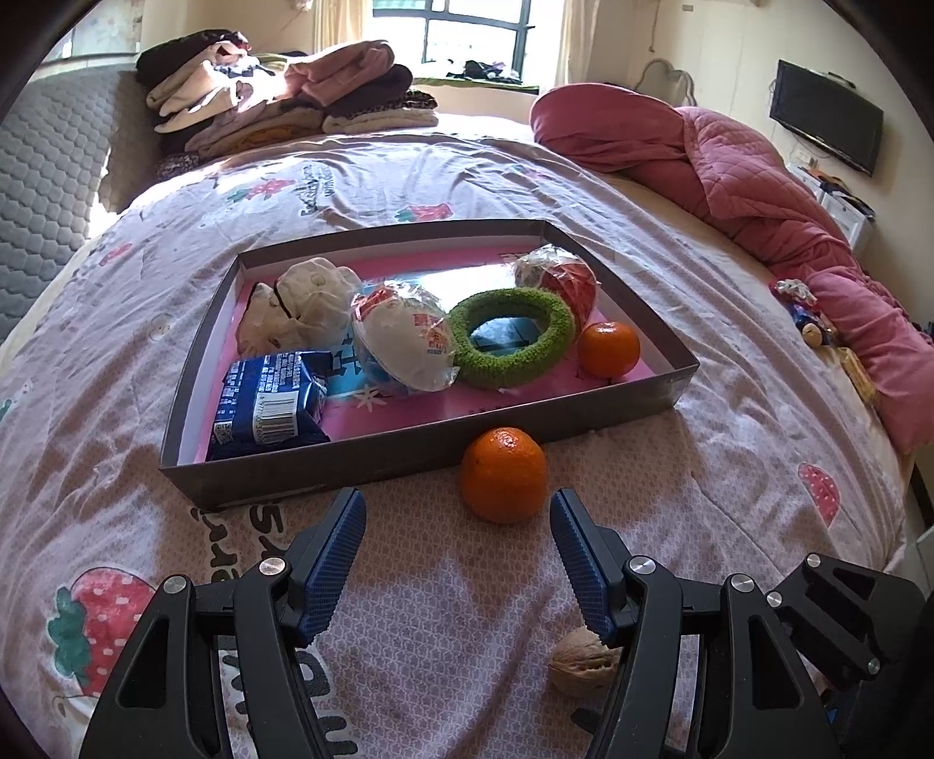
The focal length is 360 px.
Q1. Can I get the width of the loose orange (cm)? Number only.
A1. 3.7

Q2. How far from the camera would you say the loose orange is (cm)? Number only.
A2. 13.8

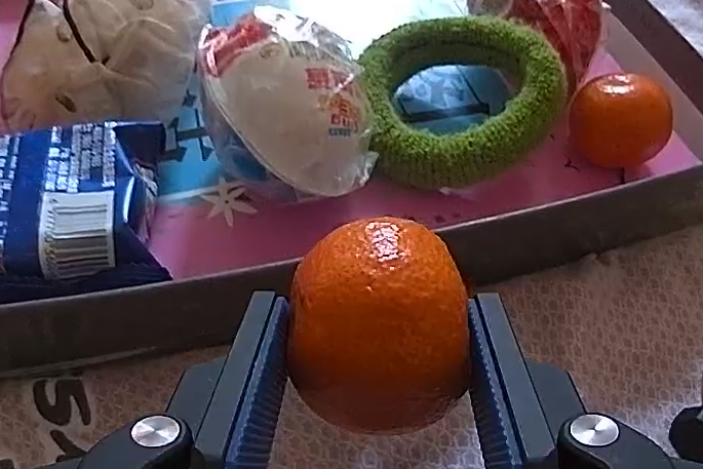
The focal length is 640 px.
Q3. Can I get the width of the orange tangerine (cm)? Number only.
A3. 3.1

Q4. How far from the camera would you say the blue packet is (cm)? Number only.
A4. 16.4

